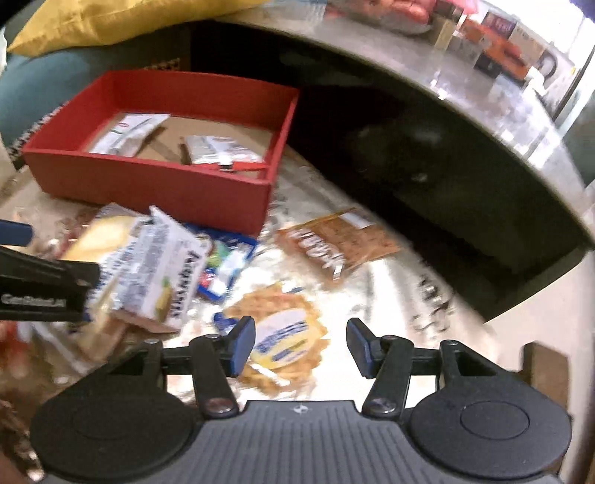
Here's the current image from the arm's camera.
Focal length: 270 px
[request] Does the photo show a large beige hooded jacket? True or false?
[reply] False
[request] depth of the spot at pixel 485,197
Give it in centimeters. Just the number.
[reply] 24.0
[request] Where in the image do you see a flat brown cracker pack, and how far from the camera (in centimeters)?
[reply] 335,246, 25.0 cm
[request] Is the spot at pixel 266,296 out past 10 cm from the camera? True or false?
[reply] True
